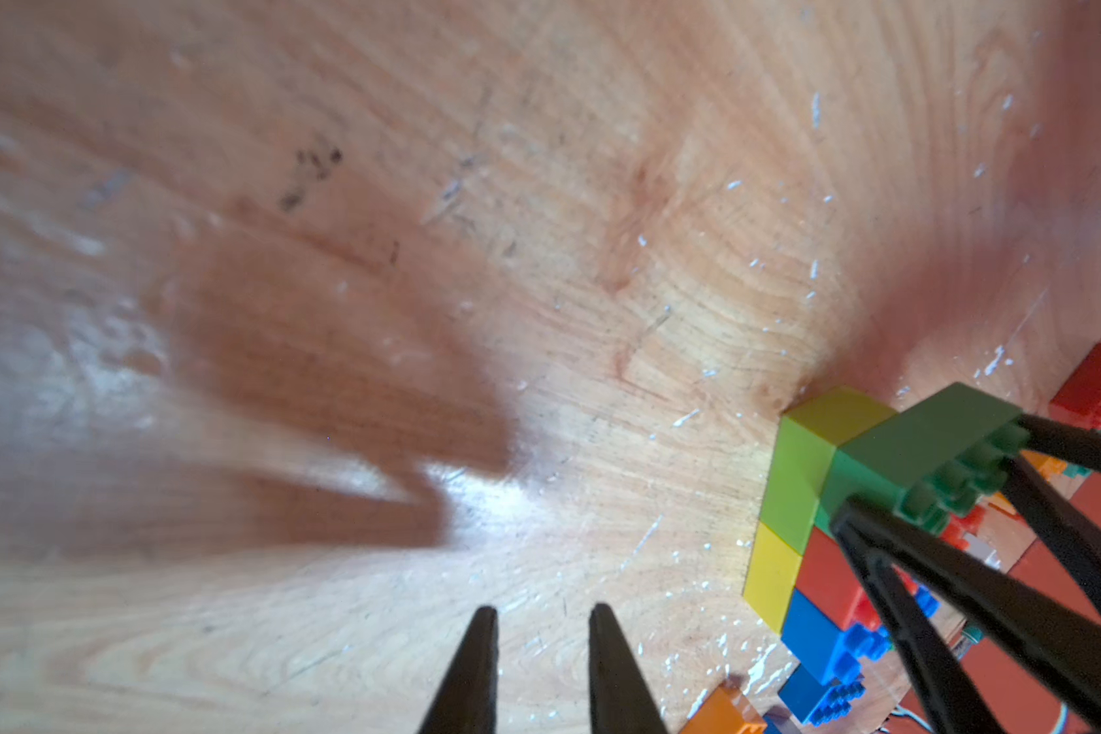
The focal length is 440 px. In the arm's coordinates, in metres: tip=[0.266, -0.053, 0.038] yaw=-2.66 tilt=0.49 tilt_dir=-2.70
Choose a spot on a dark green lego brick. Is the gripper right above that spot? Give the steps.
Dark green lego brick: at (921, 464)
Where the gripper would land: (500, 550)
Offset right in the picture ≈ 0.122 m
Offset up in the picture ≈ 0.006 m
Picture right, in the arm's axes = (cos(yaw), sin(yaw)) = (cos(-2.66), sin(-2.66)) = (-0.886, -0.463)
Picture up, in the arm's axes = (-sin(yaw), cos(yaw)) = (0.463, -0.886)
Move = offset right * picture right + offset up * picture up = 0.122 * (-0.886, -0.463) + 0.006 * (0.463, -0.886) = (-0.105, -0.062) m
Target = tip + move = (0.266, -0.053) + (-0.105, -0.062) = (0.161, -0.115) m
Length of the move = sqrt((-0.105)^2 + (-0.062)^2) = 0.122 m
Lined up (within 0.02 m)? 0.122 >= 0.02, so no
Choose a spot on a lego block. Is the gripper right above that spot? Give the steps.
Lego block: at (773, 562)
Where the gripper would land: (500, 550)
Offset right in the picture ≈ 0.110 m
Offset up in the picture ≈ -0.052 m
Picture right, in the arm's axes = (cos(yaw), sin(yaw)) = (cos(-2.66), sin(-2.66)) = (-0.886, -0.463)
Picture up, in the arm's axes = (-sin(yaw), cos(yaw)) = (0.463, -0.886)
Move = offset right * picture right + offset up * picture up = 0.110 * (-0.886, -0.463) + (-0.052) * (0.463, -0.886) = (-0.122, -0.005) m
Target = tip + move = (0.266, -0.053) + (-0.122, -0.005) = (0.144, -0.058) m
Length of the move = sqrt((-0.122)^2 + (-0.005)^2) = 0.122 m
Lined up (within 0.02 m)? 0.122 >= 0.02, so no
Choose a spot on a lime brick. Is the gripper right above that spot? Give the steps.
Lime brick: at (817, 426)
Where the gripper would land: (500, 550)
Offset right in the picture ≈ 0.108 m
Offset up in the picture ≈ 0.009 m
Picture right, in the arm's axes = (cos(yaw), sin(yaw)) = (cos(-2.66), sin(-2.66)) = (-0.886, -0.463)
Picture up, in the arm's axes = (-sin(yaw), cos(yaw)) = (0.463, -0.886)
Move = offset right * picture right + offset up * picture up = 0.108 * (-0.886, -0.463) + 0.009 * (0.463, -0.886) = (-0.092, -0.058) m
Target = tip + move = (0.266, -0.053) + (-0.092, -0.058) = (0.174, -0.111) m
Length of the move = sqrt((-0.092)^2 + (-0.058)^2) = 0.109 m
Lined up (within 0.02 m)? 0.109 >= 0.02, so no
